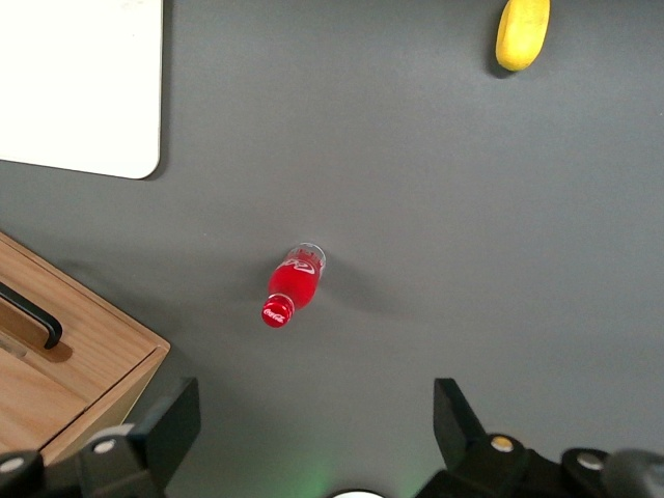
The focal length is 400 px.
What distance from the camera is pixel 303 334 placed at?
588mm

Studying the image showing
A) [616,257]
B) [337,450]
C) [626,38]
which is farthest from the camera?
[337,450]

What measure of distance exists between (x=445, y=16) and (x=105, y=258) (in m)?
0.56

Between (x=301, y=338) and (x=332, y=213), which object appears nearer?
(x=332, y=213)

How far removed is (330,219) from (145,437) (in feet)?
1.47

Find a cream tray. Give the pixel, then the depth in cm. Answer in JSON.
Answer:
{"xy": [74, 83], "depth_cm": 52.1}

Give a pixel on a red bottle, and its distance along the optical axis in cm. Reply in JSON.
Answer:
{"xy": [291, 286], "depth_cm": 41.6}

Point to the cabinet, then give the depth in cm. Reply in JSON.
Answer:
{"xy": [74, 363], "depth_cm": 46.4}

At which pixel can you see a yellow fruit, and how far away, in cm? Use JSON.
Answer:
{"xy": [523, 34], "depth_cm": 42.5}

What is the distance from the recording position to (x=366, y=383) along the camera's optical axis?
59.9 centimetres

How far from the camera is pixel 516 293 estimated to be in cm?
54.9

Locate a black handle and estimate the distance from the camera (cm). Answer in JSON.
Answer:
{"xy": [37, 313], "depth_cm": 46.0}

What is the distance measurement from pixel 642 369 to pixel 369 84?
0.55m

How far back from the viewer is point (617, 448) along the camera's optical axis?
59.6 cm

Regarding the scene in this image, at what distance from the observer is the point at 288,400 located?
2.022 feet

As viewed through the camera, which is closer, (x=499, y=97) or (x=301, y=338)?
(x=499, y=97)

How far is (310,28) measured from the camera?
488 mm

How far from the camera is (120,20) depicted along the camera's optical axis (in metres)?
0.50

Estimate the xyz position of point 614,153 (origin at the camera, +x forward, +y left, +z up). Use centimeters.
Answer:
(49.6, -34.8, 12.1)

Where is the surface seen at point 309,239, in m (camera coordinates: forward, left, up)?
(0.552, 0.037, 0.014)

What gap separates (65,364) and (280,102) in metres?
0.41

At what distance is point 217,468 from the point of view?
658 mm
